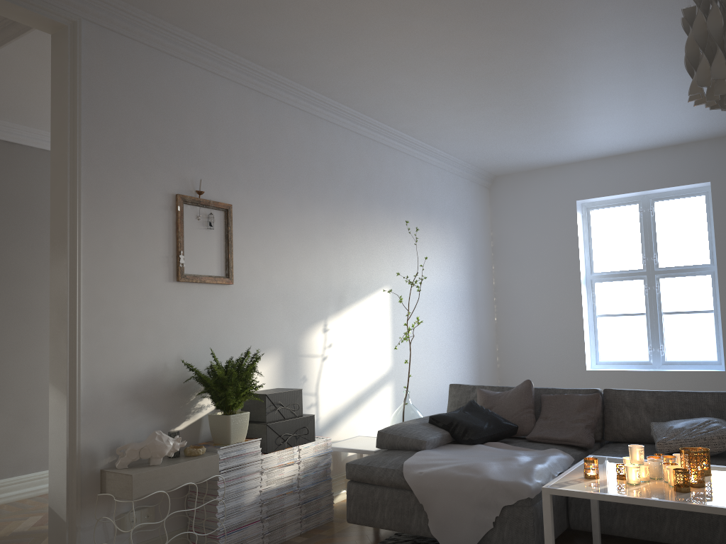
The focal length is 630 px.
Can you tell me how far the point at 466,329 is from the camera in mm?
6193

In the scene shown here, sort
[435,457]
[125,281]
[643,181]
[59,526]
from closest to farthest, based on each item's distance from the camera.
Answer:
[59,526]
[125,281]
[435,457]
[643,181]

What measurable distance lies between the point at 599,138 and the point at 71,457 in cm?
485

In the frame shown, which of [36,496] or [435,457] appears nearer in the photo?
[435,457]

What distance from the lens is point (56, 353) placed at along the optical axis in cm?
285

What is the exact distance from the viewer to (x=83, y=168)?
292cm

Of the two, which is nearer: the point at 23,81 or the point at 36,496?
the point at 23,81

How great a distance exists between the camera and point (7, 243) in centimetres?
470

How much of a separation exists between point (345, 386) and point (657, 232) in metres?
3.67

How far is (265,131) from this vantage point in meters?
3.98

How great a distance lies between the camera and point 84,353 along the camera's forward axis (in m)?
2.86

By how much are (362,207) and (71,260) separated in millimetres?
2431

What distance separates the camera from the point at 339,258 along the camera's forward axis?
14.9ft

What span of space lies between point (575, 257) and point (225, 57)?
13.6 ft

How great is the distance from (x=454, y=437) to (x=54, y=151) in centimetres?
269

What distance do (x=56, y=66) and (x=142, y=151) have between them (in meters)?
0.53

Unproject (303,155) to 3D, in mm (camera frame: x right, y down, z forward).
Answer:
(-403, -862, 4282)

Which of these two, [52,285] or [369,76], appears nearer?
[52,285]

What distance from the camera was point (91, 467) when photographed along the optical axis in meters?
2.85

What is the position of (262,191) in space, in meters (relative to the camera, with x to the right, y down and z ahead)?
(-0.63, -0.56, 3.92)

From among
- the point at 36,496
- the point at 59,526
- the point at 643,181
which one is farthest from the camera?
the point at 643,181

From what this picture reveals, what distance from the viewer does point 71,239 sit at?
9.37 feet

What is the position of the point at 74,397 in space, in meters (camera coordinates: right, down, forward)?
(-1.29, 0.51, 2.80)
